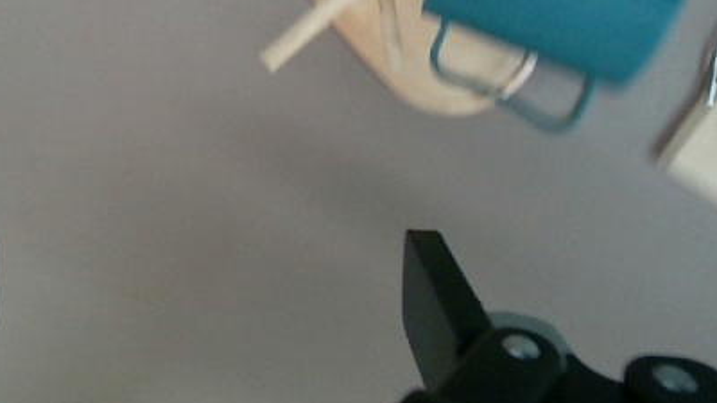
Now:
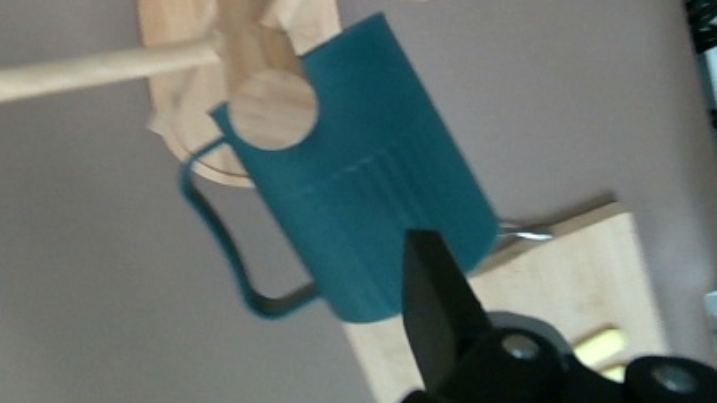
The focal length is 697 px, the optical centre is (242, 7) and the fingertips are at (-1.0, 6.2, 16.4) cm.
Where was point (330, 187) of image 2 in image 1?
out of view
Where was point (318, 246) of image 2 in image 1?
[561, 36]
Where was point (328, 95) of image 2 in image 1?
out of view
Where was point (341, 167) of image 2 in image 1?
out of view
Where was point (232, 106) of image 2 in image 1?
out of view
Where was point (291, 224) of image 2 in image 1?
[531, 37]
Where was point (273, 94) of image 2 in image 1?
out of view
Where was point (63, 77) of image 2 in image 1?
[309, 26]
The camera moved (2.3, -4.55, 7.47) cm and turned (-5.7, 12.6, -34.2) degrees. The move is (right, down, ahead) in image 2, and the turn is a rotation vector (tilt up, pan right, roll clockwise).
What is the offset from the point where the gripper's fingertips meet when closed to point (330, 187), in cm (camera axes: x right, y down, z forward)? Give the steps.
Match in image 1: out of view, so can't triangulate
Depth by eye ≈ 24.1 cm
Right of the camera = (x - centre x) × depth / focal length = (330 - 242) × 24.1 / 697 = 3.0 cm
Down from the camera = (y - centre y) × depth / focal length = (187 - 7) × 24.1 / 697 = 6.2 cm
From the fingertips = (right, down, depth) - fingertips = (3.0, 6.2, 24.1) - (-1.0, 6.2, 16.4) = (4.0, 0.0, 7.7) cm
Between the fingers? no
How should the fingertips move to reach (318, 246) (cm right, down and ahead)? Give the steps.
Match in image 1: (561, 36)
Lens distortion: small
Without the rotation = (561, 36) rotated by (5.7, -12.6, 34.2) degrees = (351, 90)
Parallax in y = 90 - 246 = -156 px
Pixels from centre = 90 - 7 = 83 px
Depth = (focal length × move down - pixels from centre × move ahead) / parallax = (697 × (-4.55) - 83 × 7.47) / (-156) = (-3171.35 - 620.01) / (-156) = -3791.36 / (-156) = 24.3 cm
Right of the camera = (x - centre x) × depth / focal length = (318 - 242) × 24.3 / 697 = 2.6 cm
Down from the camera = (y - centre y) × depth / focal length = (246 - 7) × 24.3 / 697 = 8.3 cm
From the fingertips = (right, down, depth) - fingertips = (2.6, 8.3, 24.3) - (-1.0, 6.2, 16.4) = (3.6, 2.1, 7.9) cm
Between the fingers? no
